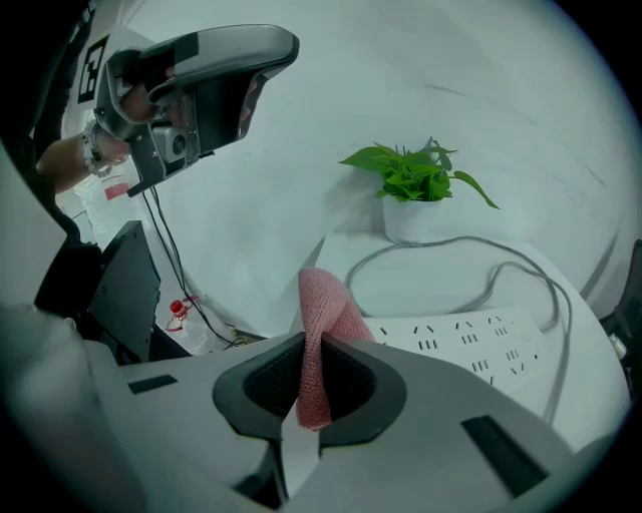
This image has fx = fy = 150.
[request] between the point at (205, 279) and the cloth at (321, 299) which is further from camera
[reply] The point at (205, 279).
[request] between the point at (286, 305) and the point at (429, 229) which is further from camera
[reply] The point at (286, 305).
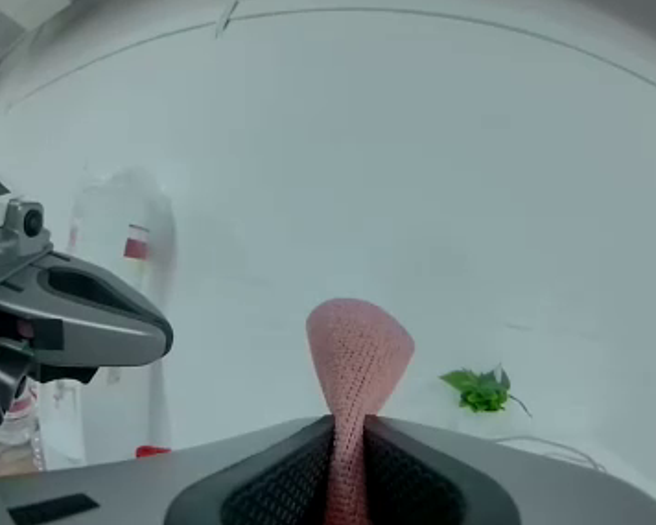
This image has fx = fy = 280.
[request] between the point at (194, 131) and the point at (457, 174) which is further from camera
[reply] The point at (194, 131).
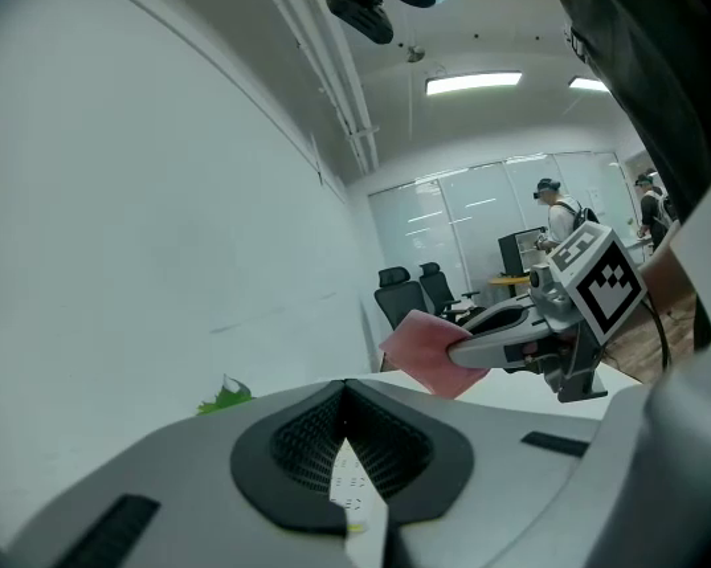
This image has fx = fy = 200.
[request] between the point at (176, 160) and the point at (380, 299) which is further from camera
[reply] The point at (380, 299).
